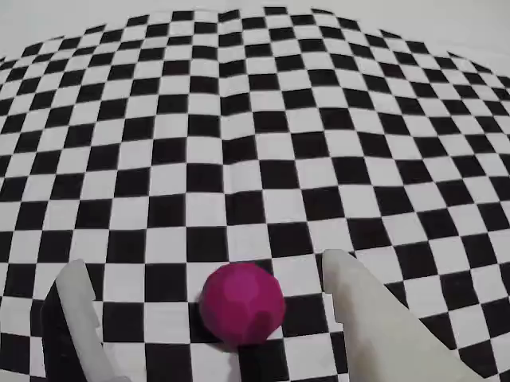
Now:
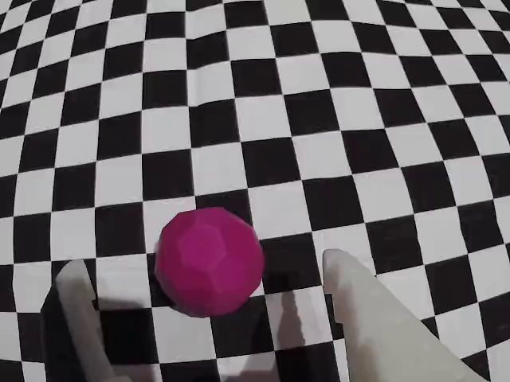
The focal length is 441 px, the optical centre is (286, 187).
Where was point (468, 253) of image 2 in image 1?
[448, 311]
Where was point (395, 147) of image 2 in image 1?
[389, 231]
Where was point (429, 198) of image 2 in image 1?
[416, 269]
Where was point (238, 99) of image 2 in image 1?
[265, 191]
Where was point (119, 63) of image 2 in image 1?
[166, 152]
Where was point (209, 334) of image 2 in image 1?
[237, 366]
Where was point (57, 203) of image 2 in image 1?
[111, 257]
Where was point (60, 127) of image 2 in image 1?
[114, 198]
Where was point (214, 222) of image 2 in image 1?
[250, 271]
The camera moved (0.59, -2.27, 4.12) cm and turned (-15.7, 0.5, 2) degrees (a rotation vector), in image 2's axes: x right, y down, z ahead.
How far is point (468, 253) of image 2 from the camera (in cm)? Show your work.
In image 1: (448, 311)
Lens distortion: too large to triangulate
Depth by eye ≈ 15.6 cm
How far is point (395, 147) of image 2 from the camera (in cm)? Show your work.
In image 1: (389, 231)
Lens distortion: small
With the camera's turn undone = (389, 231) rotated by (15.7, -0.5, -2) degrees = (385, 106)
Shift in y = 106 − 147 = -41 px
Pixels from centre = 106 − 187 = -81 px
Depth = (focal length × move down − pixels from centre × move ahead) ÷ shift = (441 × (-2.27) − (-81) × 4.12) ÷ (-41) = (-1001.07 − (-333.72)) ÷ (-41) = -667.35 ÷ (-41) = 16.3 cm
